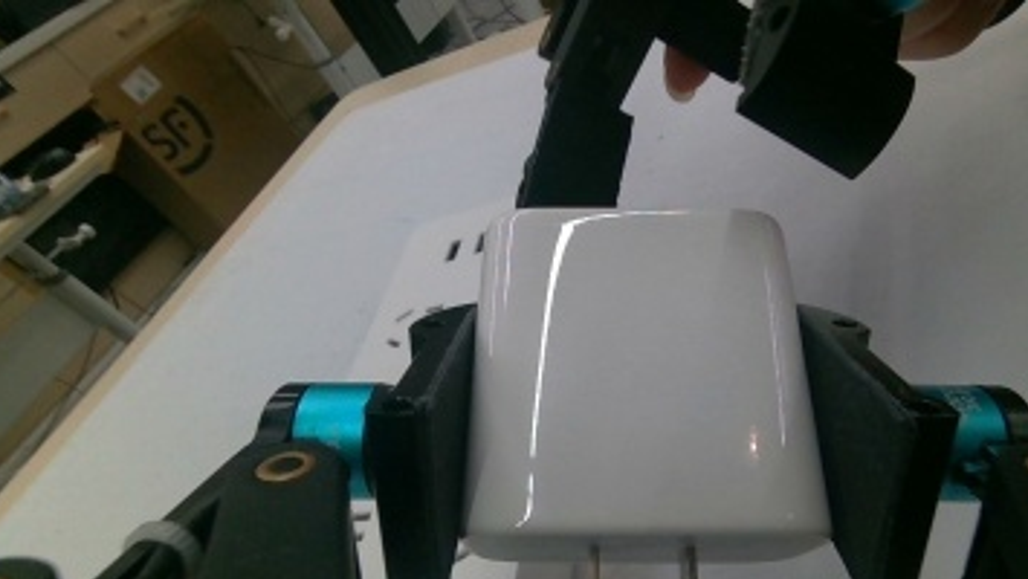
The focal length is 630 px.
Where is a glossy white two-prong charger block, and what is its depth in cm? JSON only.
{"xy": [647, 453], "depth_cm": 8.8}
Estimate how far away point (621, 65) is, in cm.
14.4
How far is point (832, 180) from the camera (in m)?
0.24
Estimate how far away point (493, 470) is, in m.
0.09
